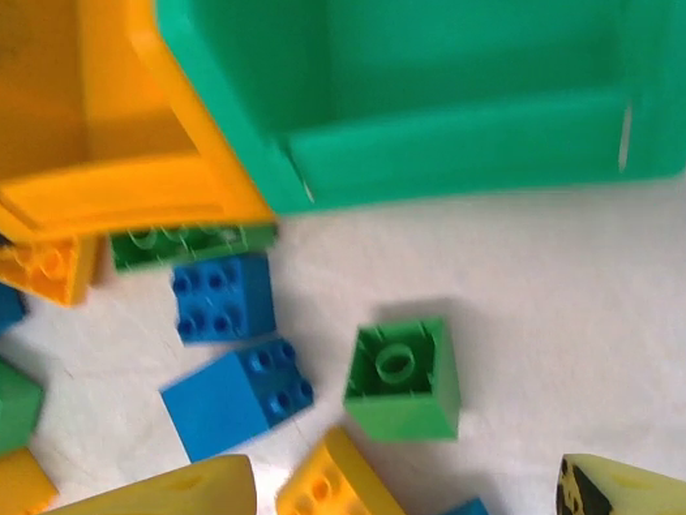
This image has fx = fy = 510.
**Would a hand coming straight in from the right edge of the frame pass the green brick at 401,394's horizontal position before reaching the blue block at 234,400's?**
Yes.

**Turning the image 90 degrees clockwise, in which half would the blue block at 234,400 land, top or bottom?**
Top.

